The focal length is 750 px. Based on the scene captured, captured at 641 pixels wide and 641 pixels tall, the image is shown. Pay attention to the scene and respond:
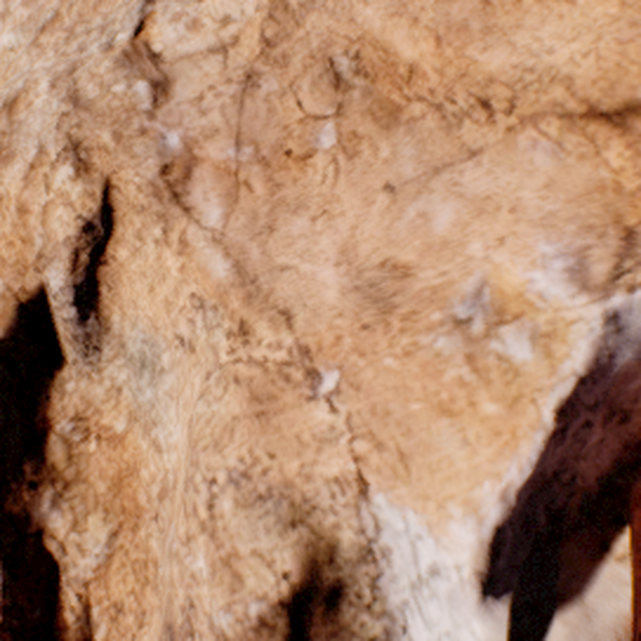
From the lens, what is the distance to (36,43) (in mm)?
21501

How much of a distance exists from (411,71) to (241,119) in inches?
152

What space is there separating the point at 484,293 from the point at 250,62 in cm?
856

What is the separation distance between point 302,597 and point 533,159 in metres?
8.48

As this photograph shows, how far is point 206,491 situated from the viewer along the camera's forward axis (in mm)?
12530

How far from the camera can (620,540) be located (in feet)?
36.8

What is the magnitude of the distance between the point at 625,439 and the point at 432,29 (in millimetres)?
8883

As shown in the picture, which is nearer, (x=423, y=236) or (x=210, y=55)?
(x=423, y=236)

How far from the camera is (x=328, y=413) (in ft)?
39.8

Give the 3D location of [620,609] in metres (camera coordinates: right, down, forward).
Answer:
(3.89, 3.73, 10.64)

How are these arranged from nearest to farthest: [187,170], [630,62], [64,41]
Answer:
[630,62] → [187,170] → [64,41]

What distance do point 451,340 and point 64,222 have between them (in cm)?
941

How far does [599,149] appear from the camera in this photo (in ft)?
43.3

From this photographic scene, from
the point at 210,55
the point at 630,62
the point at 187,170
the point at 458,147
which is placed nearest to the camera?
the point at 630,62

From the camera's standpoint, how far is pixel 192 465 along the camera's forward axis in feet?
41.9

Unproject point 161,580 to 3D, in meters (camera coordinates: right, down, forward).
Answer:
(-3.05, 4.87, 14.50)

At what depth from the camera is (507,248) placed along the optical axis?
12.6 m

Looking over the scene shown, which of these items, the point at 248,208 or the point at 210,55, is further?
the point at 210,55

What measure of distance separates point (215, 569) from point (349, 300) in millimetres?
4853

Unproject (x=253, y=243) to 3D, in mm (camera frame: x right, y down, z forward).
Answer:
(-1345, -1541, 14634)

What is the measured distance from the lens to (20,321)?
55.7 feet

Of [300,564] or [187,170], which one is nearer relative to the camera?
[300,564]

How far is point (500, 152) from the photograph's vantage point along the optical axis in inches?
559
